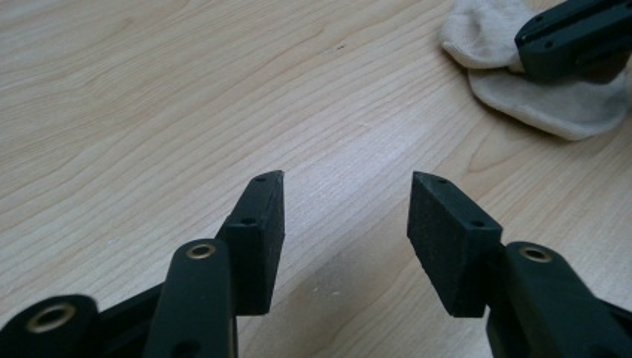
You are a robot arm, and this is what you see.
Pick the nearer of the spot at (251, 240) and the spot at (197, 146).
the spot at (251, 240)
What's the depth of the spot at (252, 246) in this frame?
74 mm
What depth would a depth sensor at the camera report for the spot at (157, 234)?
137 mm
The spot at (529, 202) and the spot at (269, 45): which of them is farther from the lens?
the spot at (269, 45)
